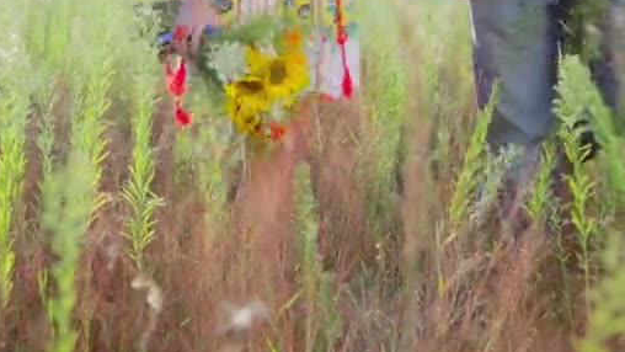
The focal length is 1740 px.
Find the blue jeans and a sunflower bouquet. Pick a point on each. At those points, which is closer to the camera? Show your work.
Blue jeans: pixel (539, 41), depth ≈ 452.4 cm
Sunflower bouquet: pixel (247, 73), depth ≈ 382.1 cm
Comparison: 382.1 < 452.4
Answer: sunflower bouquet
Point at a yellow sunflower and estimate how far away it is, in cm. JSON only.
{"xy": [279, 72], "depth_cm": 384.5}
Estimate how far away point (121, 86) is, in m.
5.552
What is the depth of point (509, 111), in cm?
453.7
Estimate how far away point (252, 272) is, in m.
3.431
